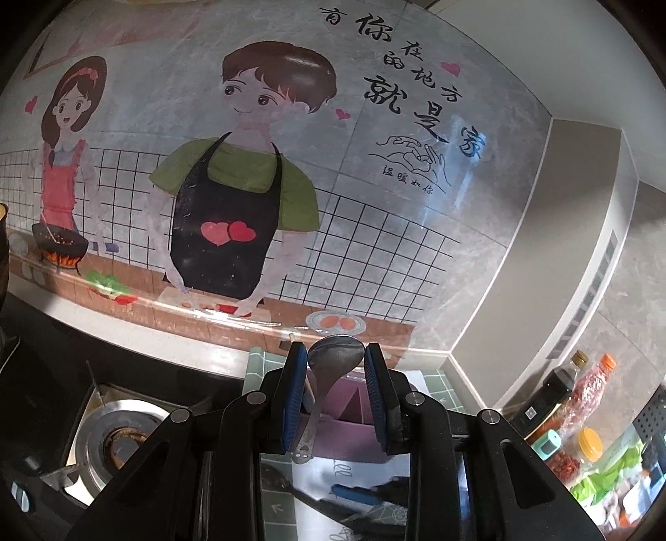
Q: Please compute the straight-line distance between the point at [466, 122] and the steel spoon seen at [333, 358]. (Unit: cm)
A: 42.9 centimeters
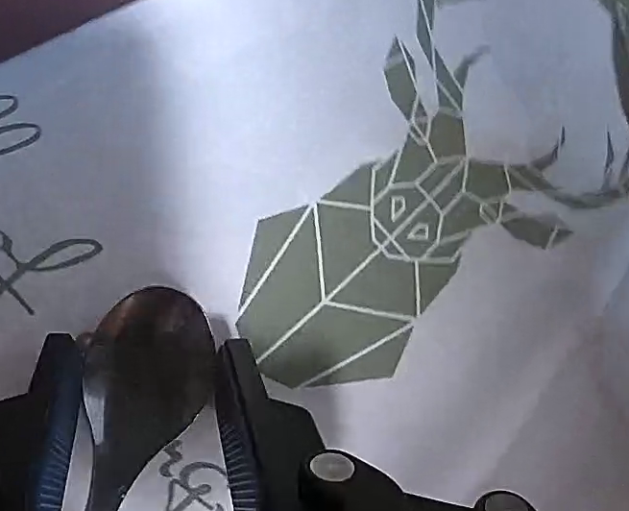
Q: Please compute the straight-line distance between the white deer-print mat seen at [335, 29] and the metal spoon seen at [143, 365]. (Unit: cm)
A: 11.3 centimeters
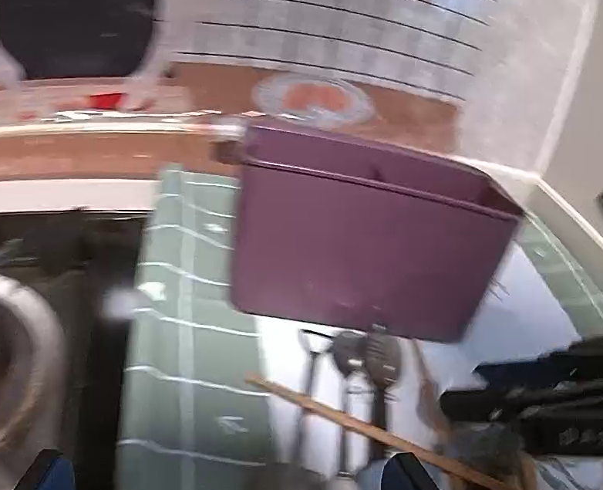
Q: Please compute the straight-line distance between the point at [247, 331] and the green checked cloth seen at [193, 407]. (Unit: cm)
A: 7.7 centimeters
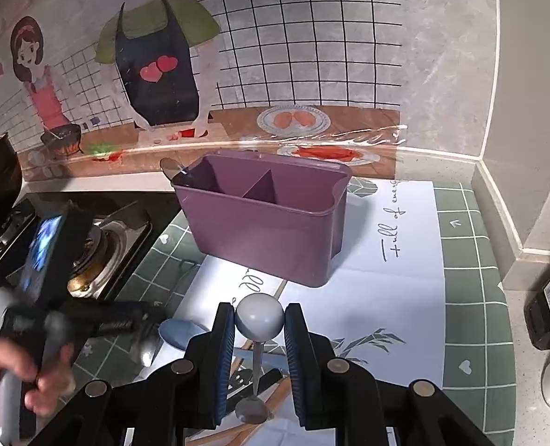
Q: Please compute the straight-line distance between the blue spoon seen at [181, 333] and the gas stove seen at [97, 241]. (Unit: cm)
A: 20.8 centimeters
